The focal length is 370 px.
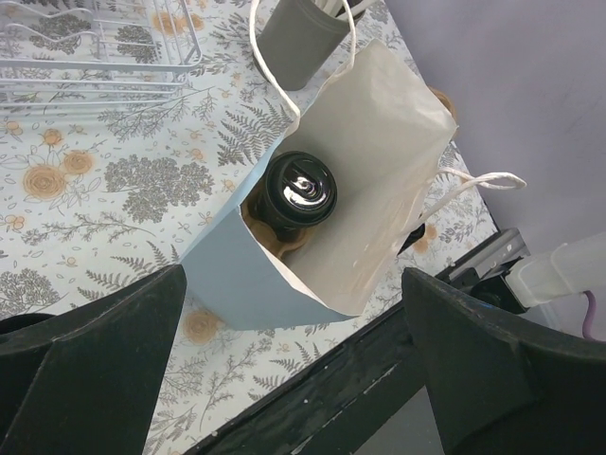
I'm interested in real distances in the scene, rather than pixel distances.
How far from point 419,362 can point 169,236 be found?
43.0 centimetres

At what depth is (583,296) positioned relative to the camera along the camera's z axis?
747 millimetres

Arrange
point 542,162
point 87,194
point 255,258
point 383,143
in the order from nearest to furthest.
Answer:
point 255,258
point 383,143
point 87,194
point 542,162

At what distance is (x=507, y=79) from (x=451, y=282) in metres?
0.41

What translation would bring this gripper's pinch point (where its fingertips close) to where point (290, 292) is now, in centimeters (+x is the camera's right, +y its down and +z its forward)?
(-0.2, 2.4, 10.4)

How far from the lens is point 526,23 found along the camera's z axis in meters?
0.65

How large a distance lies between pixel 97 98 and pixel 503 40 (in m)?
0.70

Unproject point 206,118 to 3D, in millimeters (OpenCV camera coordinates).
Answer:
(-125, -157, 521)

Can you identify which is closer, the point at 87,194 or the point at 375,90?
the point at 375,90

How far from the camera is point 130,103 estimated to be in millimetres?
462

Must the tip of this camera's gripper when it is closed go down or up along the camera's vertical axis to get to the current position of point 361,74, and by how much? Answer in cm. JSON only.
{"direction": "up", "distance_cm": 16.2}

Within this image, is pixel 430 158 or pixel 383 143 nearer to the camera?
pixel 430 158

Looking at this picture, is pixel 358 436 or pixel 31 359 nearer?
pixel 31 359

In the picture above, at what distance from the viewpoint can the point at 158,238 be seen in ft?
1.47

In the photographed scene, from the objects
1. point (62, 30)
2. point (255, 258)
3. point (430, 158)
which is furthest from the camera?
point (62, 30)

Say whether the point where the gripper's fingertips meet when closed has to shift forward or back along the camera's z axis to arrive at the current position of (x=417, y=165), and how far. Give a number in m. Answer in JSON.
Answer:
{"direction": "forward", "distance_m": 0.201}

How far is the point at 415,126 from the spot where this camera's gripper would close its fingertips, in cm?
26.1

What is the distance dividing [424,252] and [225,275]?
0.45m

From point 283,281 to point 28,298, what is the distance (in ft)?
0.97

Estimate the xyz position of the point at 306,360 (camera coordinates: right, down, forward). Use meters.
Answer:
(0.014, 0.174, 0.499)

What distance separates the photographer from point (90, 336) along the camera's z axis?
3.24 inches

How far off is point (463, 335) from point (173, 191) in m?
0.43

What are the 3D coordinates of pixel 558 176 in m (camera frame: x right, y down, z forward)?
(0.500, -0.103, 0.699)

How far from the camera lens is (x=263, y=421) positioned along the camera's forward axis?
1.487 feet

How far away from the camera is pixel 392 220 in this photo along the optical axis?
306 mm

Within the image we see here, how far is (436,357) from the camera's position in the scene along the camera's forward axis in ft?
0.38

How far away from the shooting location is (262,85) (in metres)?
0.58
